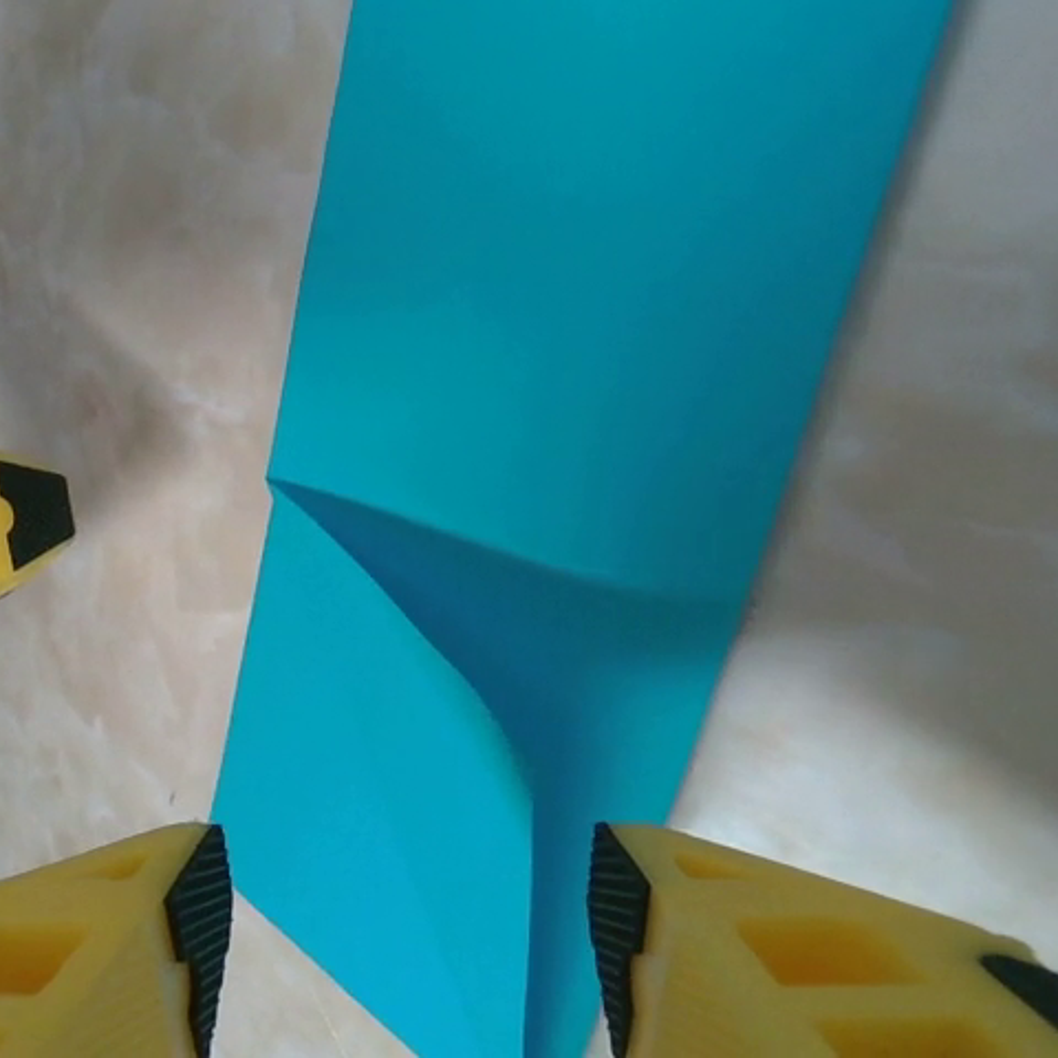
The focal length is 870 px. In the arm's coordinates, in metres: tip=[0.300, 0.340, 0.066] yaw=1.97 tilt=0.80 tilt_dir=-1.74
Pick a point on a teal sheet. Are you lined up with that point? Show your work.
Teal sheet: at (598, 210)
Going straight down, the gripper lands at: (636, 751)
Gap right in the picture ≈ -0.007 m
Gap up in the picture ≈ 0.083 m
Picture right, in the arm's axes = (cos(yaw), sin(yaw)) = (cos(1.97), sin(1.97)) = (-0.389, 0.921)
Picture up, in the arm's axes = (-sin(yaw), cos(yaw)) = (-0.921, -0.389)
Move = gap right × picture right + gap up × picture up = -0.007 × (-0.389, 0.921) + 0.083 × (-0.921, -0.389) = (-0.074, -0.039) m
New position = tip + move = (0.300, 0.340) + (-0.074, -0.039) = (0.226, 0.301) m
Length of the move = √((-0.074)² + (-0.039)²) = 0.084 m
Lined up (within 0.02 m)? 0.084 ≥ 0.02, so no
